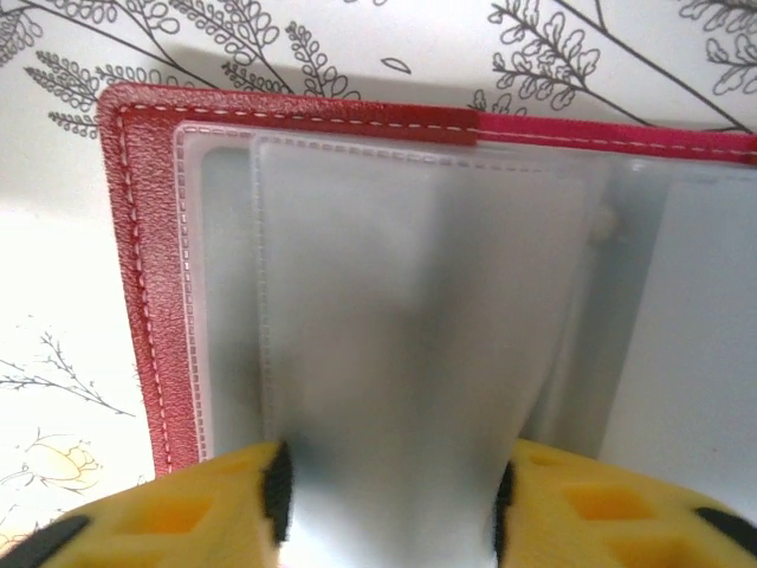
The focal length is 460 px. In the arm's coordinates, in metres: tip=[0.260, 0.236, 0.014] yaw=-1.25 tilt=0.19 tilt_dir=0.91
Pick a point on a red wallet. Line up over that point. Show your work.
Red wallet: at (154, 127)
Spot straight below the gripper: (387, 459)
Error right in the image: about -0.039 m
Error up in the image: about 0.064 m
Image right, in the arm's axes = (cos(yaw), sin(yaw)) = (cos(-1.25), sin(-1.25)) = (0.315, -0.949)
Image up, in the arm's axes = (-sin(yaw), cos(yaw)) = (0.949, 0.315)
Move = error right * image right + error up * image up = -0.039 * (0.315, -0.949) + 0.064 * (0.949, 0.315) = (0.048, 0.057) m
New position = tip + move = (0.260, 0.236) + (0.048, 0.057) = (0.308, 0.293) m
Length of the move = sqrt(0.048^2 + 0.057^2) = 0.075 m
Lined up to begin with (within 0.02 m)? 0.075 >= 0.02, so no
